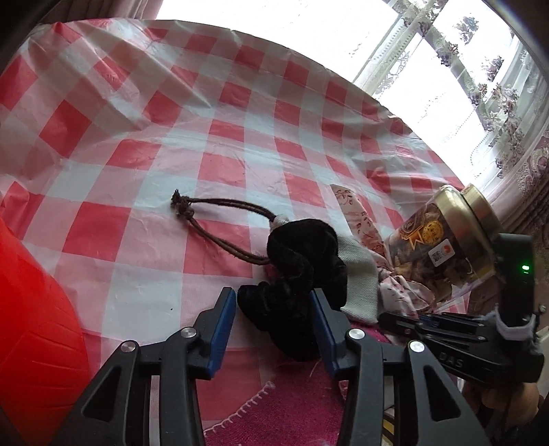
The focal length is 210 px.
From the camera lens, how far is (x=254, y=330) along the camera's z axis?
145 millimetres

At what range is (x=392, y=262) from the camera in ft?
0.788

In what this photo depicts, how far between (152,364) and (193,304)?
0.077 metres

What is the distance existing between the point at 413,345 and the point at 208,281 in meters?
0.139

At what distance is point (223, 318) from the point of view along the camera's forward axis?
91 millimetres

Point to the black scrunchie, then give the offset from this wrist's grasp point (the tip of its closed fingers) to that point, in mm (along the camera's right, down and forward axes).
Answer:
(302, 274), offset (20, -10, 2)

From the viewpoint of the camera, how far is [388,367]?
0.061 metres

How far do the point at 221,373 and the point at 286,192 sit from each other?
211 mm

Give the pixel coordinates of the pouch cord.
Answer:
[233, 202]

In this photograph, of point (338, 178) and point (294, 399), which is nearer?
point (294, 399)

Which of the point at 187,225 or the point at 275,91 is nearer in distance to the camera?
the point at 187,225

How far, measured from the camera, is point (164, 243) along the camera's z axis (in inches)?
6.10

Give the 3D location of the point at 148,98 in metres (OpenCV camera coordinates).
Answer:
(-0.180, -0.203, 0.222)

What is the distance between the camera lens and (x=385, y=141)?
458mm

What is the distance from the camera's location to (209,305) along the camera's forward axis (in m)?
0.142

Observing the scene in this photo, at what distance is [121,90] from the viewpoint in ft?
0.578

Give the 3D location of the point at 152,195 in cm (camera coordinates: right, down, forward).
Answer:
(-11.3, -3.9, 17.5)

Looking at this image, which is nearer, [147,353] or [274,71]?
[147,353]

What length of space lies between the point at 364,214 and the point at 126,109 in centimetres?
33.7
